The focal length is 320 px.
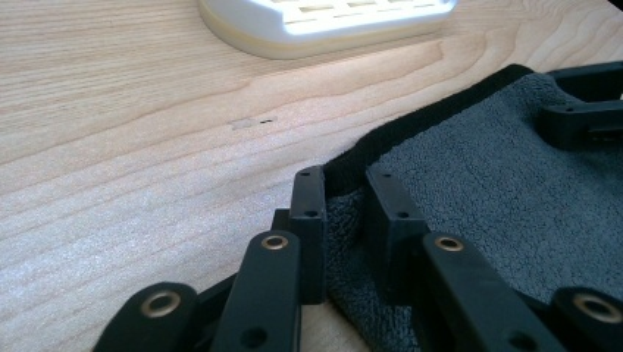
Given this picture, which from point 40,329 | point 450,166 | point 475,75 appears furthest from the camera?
point 475,75

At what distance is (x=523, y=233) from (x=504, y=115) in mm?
79

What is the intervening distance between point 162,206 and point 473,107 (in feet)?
0.51

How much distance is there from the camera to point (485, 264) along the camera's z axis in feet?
0.20

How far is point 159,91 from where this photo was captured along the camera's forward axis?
0.12m

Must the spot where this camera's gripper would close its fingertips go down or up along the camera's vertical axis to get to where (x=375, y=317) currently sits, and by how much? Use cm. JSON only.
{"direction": "down", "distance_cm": 2.9}

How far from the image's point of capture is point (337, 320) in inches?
3.34

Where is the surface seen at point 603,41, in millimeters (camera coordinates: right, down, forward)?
(265, -123, 288)

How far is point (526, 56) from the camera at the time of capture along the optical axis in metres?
0.23

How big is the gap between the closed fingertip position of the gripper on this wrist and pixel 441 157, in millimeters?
50

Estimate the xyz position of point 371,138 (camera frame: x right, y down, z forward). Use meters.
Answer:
(0.023, -0.015, 0.123)

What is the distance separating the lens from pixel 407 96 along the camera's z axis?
16.5cm

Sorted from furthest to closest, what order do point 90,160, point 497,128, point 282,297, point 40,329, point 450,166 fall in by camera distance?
point 497,128 > point 450,166 > point 90,160 > point 40,329 > point 282,297

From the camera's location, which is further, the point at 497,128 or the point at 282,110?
the point at 497,128

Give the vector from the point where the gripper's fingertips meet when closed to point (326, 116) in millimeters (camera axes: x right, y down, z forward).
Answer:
(-3, -34, 27)

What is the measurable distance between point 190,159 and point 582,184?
175mm

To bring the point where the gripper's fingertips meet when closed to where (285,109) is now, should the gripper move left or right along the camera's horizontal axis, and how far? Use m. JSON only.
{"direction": "left", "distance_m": 0.021}

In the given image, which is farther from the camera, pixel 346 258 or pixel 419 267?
pixel 346 258

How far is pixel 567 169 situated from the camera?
15.4cm

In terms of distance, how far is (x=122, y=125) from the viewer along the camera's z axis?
0.11 metres

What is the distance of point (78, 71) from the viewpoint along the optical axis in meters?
0.12

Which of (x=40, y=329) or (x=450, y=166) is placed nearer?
(x=40, y=329)

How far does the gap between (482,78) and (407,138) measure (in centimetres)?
10.0

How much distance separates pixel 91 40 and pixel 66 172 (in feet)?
0.20

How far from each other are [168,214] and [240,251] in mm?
25

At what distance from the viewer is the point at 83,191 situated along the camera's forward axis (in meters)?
0.10

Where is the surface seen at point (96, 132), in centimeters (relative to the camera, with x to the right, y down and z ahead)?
(-7.3, -1.5, 10.7)
